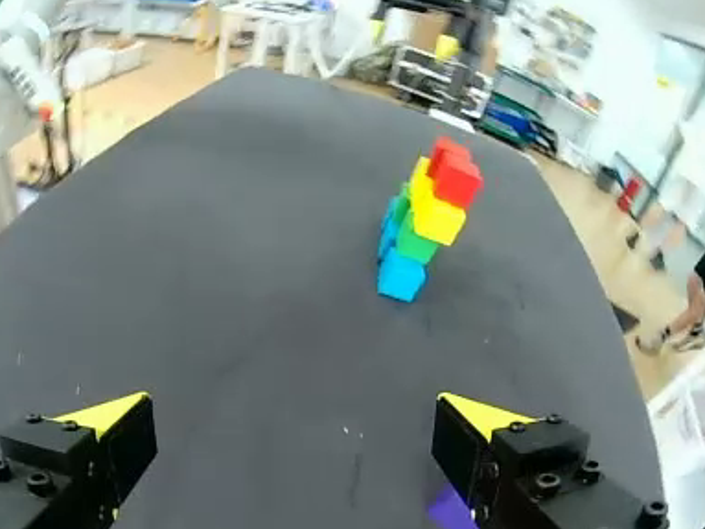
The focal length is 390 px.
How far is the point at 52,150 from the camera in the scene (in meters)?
1.333

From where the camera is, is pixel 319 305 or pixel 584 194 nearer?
pixel 319 305

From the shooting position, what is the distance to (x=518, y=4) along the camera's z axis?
3432mm

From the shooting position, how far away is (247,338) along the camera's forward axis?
0.830 feet

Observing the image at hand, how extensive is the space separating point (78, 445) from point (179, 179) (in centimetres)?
35.5

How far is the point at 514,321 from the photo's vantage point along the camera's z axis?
0.352 metres

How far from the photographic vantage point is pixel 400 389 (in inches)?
10.18

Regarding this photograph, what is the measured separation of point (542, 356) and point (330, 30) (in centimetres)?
438.0

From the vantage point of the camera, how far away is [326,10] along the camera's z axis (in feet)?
10.249

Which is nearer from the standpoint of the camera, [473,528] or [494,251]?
[473,528]

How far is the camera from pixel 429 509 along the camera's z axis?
7.76 inches

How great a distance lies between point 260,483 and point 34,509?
0.538 ft

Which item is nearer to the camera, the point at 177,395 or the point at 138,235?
the point at 177,395

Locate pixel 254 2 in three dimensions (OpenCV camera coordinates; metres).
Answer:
(-0.635, -1.856, 2.236)

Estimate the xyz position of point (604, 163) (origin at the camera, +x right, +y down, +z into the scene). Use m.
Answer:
(3.388, -1.317, 4.261)

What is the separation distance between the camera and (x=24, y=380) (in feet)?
0.548

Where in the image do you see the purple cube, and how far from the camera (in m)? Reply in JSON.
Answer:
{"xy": [453, 513], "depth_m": 0.185}

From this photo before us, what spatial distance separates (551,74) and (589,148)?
108.7 centimetres
